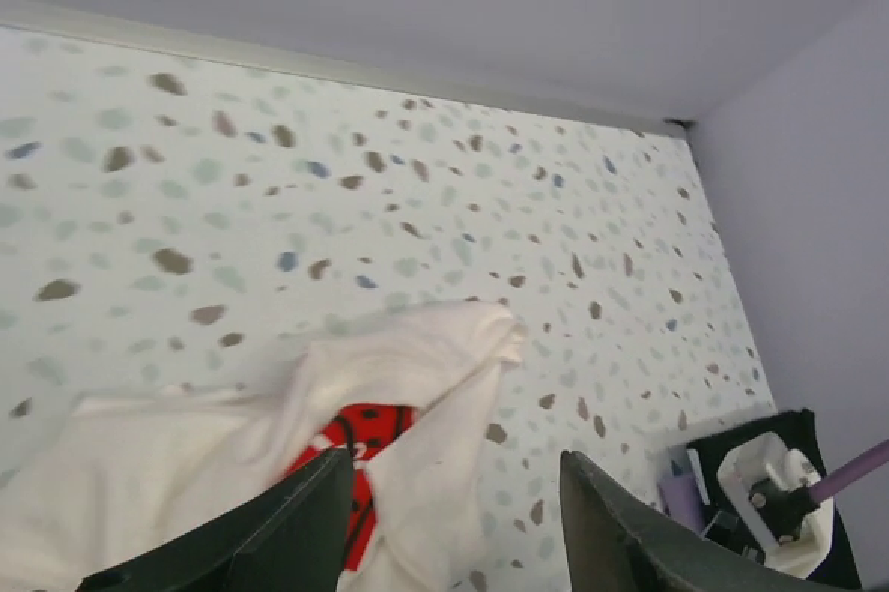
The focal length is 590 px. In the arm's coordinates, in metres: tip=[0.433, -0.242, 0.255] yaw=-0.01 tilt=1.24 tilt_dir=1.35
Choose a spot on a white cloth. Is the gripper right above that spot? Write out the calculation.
White cloth: at (137, 472)
Where the gripper would land: (250, 525)
Offset right in the picture: about -0.064 m
Offset up in the picture: about 0.017 m
Picture right, in the arm's axes = (cos(yaw), sin(yaw)) = (cos(-0.01), sin(-0.01)) = (1.000, -0.010)
Picture up, in the arm's axes = (-sin(yaw), cos(yaw)) = (0.010, 1.000)
Move = offset right * picture right + offset up * picture up = -0.064 * (1.000, -0.010) + 0.017 * (0.010, 1.000) = (-0.064, 0.018) m
Target = tip + move = (0.433, -0.242) + (-0.064, 0.018) = (0.369, -0.224) m
Length of the move = sqrt((-0.064)^2 + 0.018^2) = 0.066 m
Lined up (within 0.02 m)? 0.066 >= 0.02, so no
